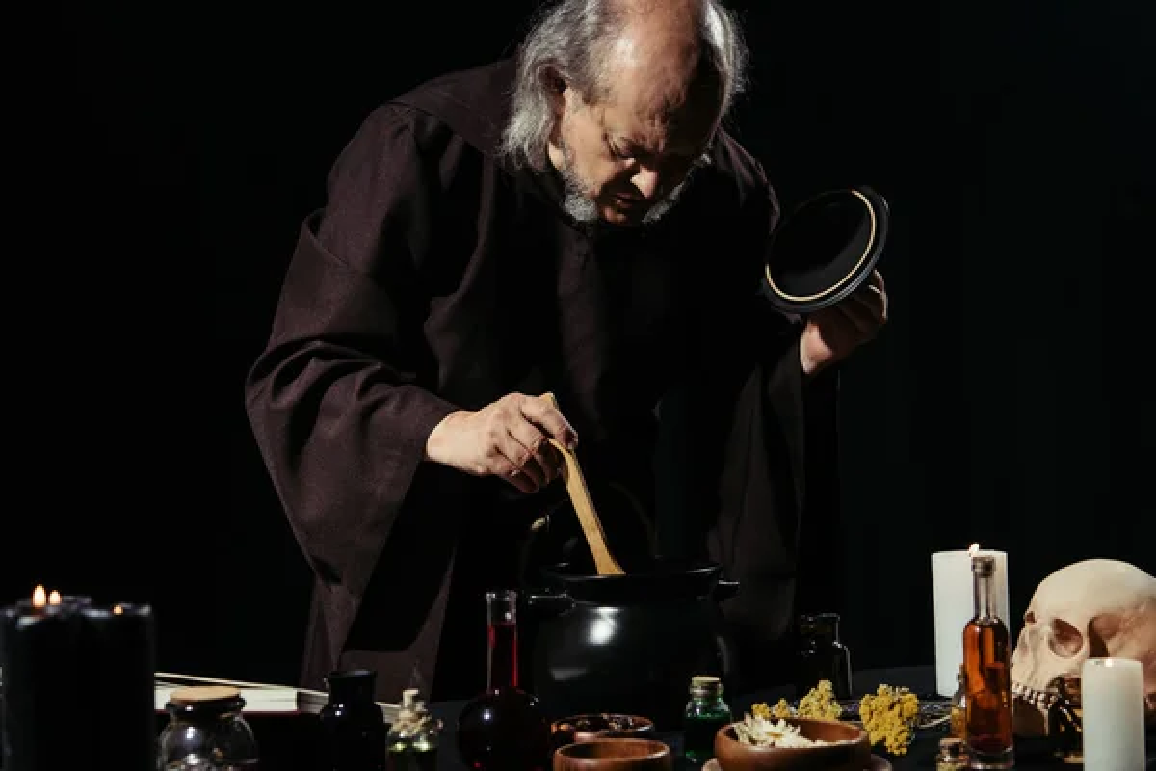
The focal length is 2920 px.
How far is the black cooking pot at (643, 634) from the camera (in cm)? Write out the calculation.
Edges: (527, 644), (722, 644)
True size: about 19.5 cm
Size in pixels = 722 - 527 = 195 px
Distance = focal length * true size / size in pixels = 2920 * 19.5 / 195 = 292.0 cm
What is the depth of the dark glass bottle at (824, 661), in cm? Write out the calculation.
Edges: (838, 614), (838, 699)
True size: about 8.9 cm
Size in pixels = 699 - 614 = 85 px
Distance = focal length * true size / size in pixels = 2920 * 8.9 / 85 = 305.7 cm
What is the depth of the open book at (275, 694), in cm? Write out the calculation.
Edges: (155, 692), (398, 705)
True size: about 23.1 cm
Size in pixels = sqrt((398 - 155)^2 + (705 - 692)^2) = 243 px
Distance = focal length * true size / size in pixels = 2920 * 23.1 / 243 = 277.6 cm
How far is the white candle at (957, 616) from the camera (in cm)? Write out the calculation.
Edges: (945, 551), (951, 697)
True size: about 15.7 cm
Size in pixels = sqrt((951 - 945)^2 + (697 - 551)^2) = 146 px
Distance = focal length * true size / size in pixels = 2920 * 15.7 / 146 = 314.0 cm
